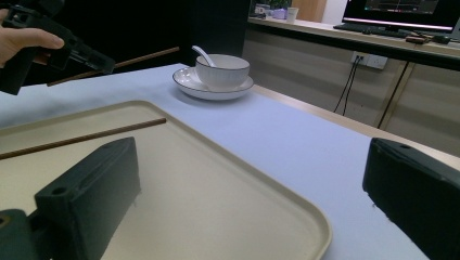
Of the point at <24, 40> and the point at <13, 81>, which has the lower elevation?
the point at <13, 81>

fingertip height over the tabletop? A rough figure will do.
14 cm

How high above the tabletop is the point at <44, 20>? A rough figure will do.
15 cm

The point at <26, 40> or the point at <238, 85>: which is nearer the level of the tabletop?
the point at <238, 85>

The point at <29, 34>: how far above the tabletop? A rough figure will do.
14 cm

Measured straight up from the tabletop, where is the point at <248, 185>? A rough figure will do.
0 cm

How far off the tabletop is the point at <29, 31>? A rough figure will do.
14 cm

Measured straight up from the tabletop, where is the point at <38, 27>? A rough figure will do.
14 cm

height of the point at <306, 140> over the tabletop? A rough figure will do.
0 cm

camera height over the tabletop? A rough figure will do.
20 cm

